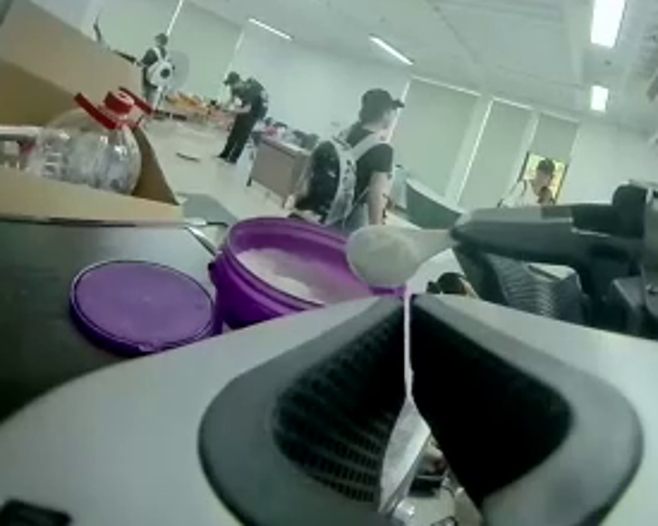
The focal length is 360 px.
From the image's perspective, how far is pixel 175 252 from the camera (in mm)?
579

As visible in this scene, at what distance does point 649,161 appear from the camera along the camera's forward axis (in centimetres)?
320.8

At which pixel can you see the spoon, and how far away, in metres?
[388, 254], 0.217 metres

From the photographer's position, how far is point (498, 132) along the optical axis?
3906mm

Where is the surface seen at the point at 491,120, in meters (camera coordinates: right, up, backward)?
(1.995, 1.666, -3.907)

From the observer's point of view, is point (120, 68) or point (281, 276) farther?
point (120, 68)

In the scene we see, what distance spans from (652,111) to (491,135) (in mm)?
2061

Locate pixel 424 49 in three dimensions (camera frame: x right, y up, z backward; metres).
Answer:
(1.115, 2.540, -3.718)

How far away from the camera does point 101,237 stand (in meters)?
0.523

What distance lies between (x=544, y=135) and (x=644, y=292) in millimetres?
4584

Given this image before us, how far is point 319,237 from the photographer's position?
0.400 metres

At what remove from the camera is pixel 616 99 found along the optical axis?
9.947ft

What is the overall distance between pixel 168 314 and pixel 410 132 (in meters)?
4.553

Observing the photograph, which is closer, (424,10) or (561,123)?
(424,10)

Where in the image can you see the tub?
[281, 268]

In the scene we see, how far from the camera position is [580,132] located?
3.542 m

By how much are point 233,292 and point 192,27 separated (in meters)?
5.422

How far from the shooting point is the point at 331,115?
4403mm

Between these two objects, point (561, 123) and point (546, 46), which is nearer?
point (546, 46)
